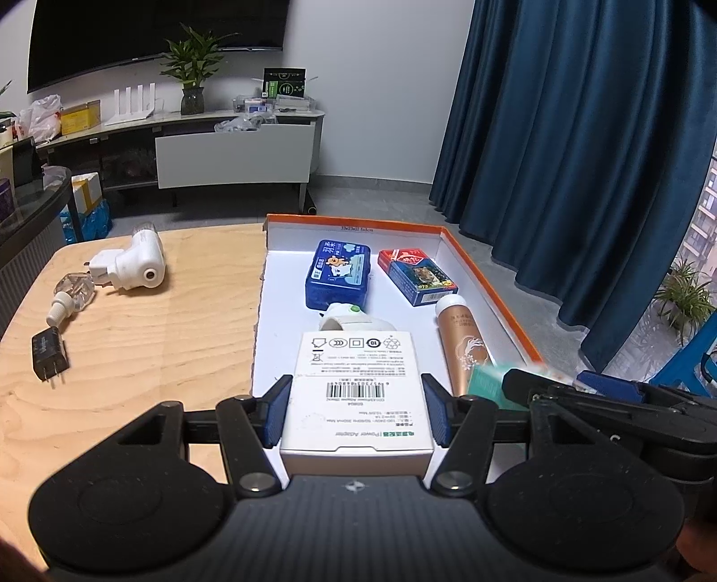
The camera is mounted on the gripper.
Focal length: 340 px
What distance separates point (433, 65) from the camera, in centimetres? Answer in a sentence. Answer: From the viewpoint of this photo, point (433, 65) is 135 cm away.
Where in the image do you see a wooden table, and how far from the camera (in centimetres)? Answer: (135, 340), 25 cm
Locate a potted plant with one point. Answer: (194, 67)
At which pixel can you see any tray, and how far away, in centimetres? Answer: (489, 287), 32 cm
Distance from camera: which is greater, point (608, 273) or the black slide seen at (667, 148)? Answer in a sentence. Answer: I don't see the black slide anywhere in the frame.
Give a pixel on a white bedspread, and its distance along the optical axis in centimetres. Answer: I can't answer that: there isn't a white bedspread in the photo.
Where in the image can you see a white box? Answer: (359, 390)
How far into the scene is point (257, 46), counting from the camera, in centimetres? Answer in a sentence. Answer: Judging by eye, point (257, 46) is 111 cm from the camera.
